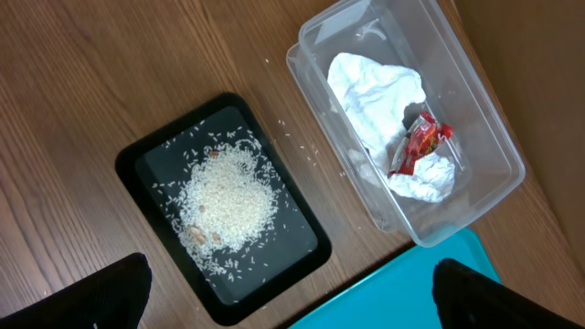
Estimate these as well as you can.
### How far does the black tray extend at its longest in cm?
28.9

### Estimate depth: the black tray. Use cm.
40.8

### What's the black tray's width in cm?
20.0

